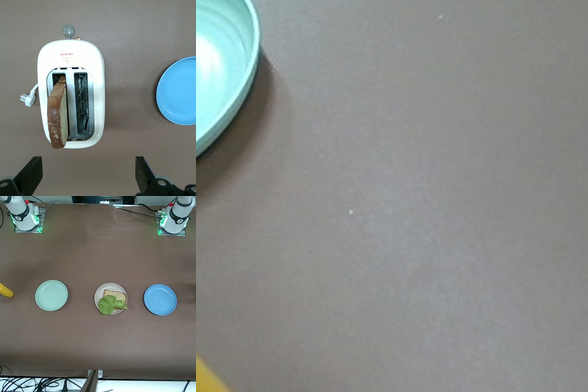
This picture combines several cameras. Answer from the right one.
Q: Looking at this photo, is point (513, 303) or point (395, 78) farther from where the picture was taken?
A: point (395, 78)
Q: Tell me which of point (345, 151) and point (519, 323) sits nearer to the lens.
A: point (519, 323)
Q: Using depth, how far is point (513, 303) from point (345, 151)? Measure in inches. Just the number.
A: 5.1
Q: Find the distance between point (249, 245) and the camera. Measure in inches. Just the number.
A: 13.3
